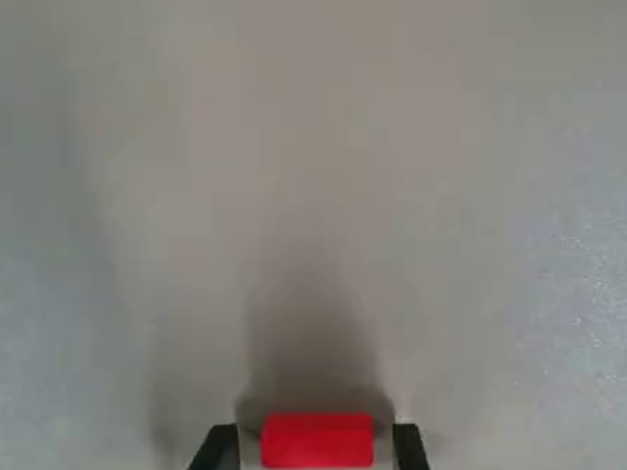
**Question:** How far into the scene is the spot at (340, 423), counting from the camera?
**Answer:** ~15 cm.

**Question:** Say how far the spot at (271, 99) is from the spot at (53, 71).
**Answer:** ~6 cm.

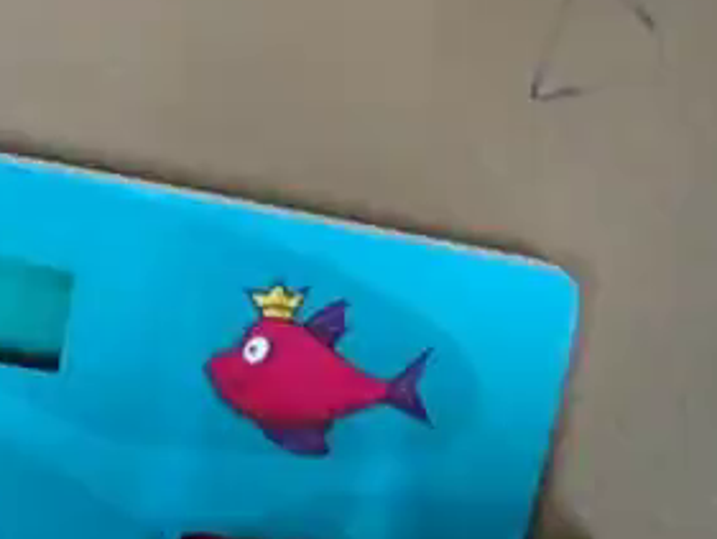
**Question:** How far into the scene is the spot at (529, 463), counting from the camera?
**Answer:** ~15 cm.

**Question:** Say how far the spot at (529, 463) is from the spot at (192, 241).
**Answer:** ~6 cm.

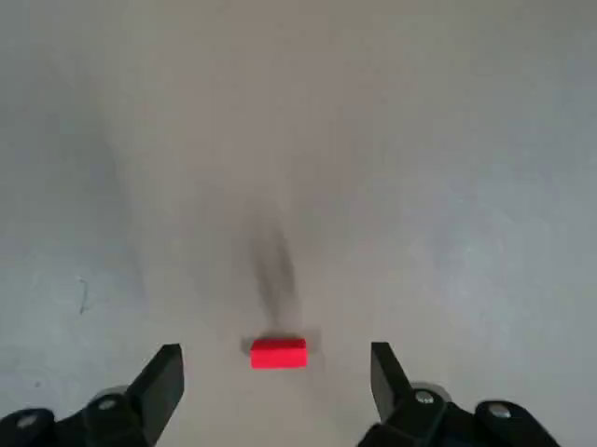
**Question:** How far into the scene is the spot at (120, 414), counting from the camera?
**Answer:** ~9 cm.

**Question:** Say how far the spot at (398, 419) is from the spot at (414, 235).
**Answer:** ~13 cm.

